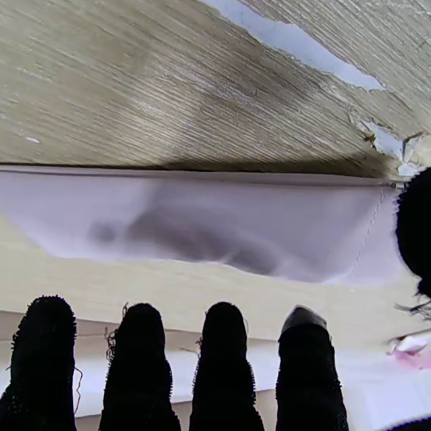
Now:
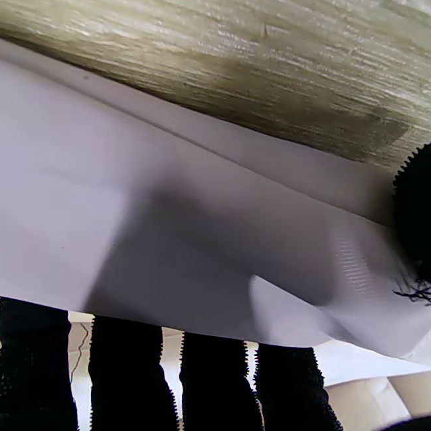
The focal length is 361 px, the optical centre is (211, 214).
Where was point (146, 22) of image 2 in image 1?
[192, 75]
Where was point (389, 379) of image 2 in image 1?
hidden
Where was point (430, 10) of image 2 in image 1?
[342, 98]
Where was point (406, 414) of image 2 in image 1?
hidden
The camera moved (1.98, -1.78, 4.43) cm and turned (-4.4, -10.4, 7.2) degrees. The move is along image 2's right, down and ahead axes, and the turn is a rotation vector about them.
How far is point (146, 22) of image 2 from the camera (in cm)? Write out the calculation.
In image 1: (192, 75)
Lens distortion: small
Corrected for the turn = (192, 75) rotated by (4.4, 10.4, -7.2) degrees = (238, 41)
Disparity in x = 238 − 146 = 92 px
Pixels from centre = 238 − 211 = 27 px
Depth = (focal length × move right − pixels from centre × move ahead) ÷ disparity = (361 × 1.98 − 27 × 4.43) ÷ 92 = (714.78 − 119.61) ÷ 92 = 595.17 ÷ 92 = 6.5 cm
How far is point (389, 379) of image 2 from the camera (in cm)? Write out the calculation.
In image 1: hidden, so can't triangulate
Depth by eye ≈ 44.5 cm
